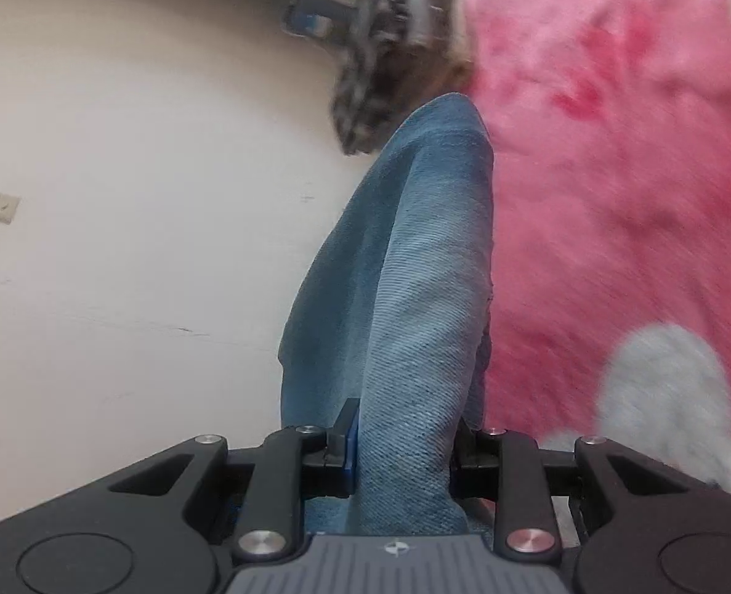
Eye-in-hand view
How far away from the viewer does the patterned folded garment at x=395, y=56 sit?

Around 19.7 in.

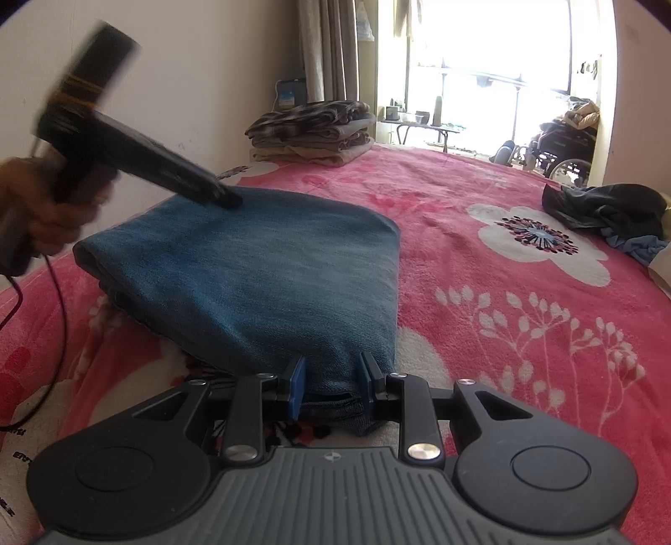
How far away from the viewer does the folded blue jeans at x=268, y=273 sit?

Around 8.4 in.

